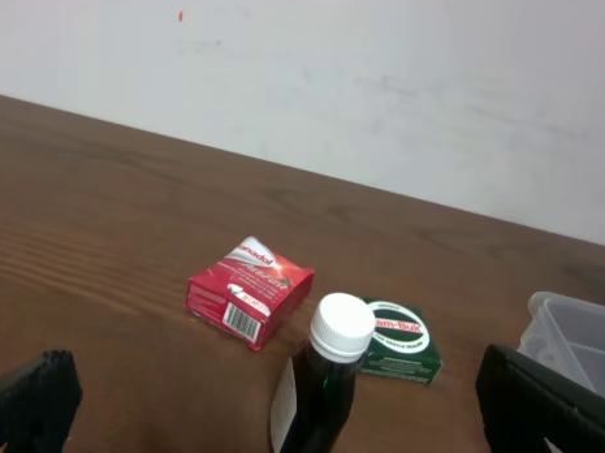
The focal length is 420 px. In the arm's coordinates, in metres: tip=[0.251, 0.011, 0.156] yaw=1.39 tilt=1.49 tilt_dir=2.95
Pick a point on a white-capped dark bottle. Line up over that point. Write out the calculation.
White-capped dark bottle: at (320, 383)
Spot straight below the gripper: below the image
Error right in the image ≈ 0.048 m
Error up in the image ≈ 0.076 m
Image right, in the arm's axes = (cos(yaw), sin(yaw)) = (cos(1.39), sin(1.39)) = (0.180, 0.984)
Image up, in the arm's axes = (-sin(yaw), cos(yaw)) = (-0.984, 0.180)
Move = error right × image right + error up × image up = 0.048 × (0.180, 0.984) + 0.076 × (-0.984, 0.180) = (-0.066, 0.061) m
New position = tip + move = (0.251, 0.011) + (-0.066, 0.061) = (0.185, 0.072) m
Distance to move = √((-0.066)² + 0.061²) = 0.090 m
Lined up before moving (within 0.02 m)? 0.090 ≥ 0.02, so no
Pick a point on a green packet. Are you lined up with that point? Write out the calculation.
Green packet: at (402, 343)
Spot straight below the gripper: below the image
Error right in the image ≈ 0.137 m
Error up in the image ≈ 0.165 m
Image right, in the arm's axes = (cos(yaw), sin(yaw)) = (cos(1.39), sin(1.39)) = (0.180, 0.984)
Image up, in the arm's axes = (-sin(yaw), cos(yaw)) = (-0.984, 0.180)
Move = error right × image right + error up × image up = 0.137 × (0.180, 0.984) + 0.165 × (-0.984, 0.180) = (-0.138, 0.165) m
New position = tip + move = (0.251, 0.011) + (-0.138, 0.165) = (0.113, 0.176) m
Distance to move = √((-0.138)² + 0.165²) = 0.215 m
Lined up (within 0.02 m)? 0.215 ≥ 0.02, so no
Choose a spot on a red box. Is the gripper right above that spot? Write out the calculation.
Red box: at (249, 290)
Spot straight below the gripper: below the image
Error right in the image ≈ 0.015 m
Error up in the image ≈ 0.182 m
Image right, in the arm's axes = (cos(yaw), sin(yaw)) = (cos(1.39), sin(1.39)) = (0.180, 0.984)
Image up, in the arm's axes = (-sin(yaw), cos(yaw)) = (-0.984, 0.180)
Move = error right × image right + error up × image up = 0.015 × (0.180, 0.984) + 0.182 × (-0.984, 0.180) = (-0.176, 0.048) m
New position = tip + move = (0.251, 0.011) + (-0.176, 0.048) = (0.075, 0.059) m
Distance to move = √((-0.176)² + 0.048²) = 0.182 m
Lined up (within 0.02 m)? 0.182 ≥ 0.02, so no
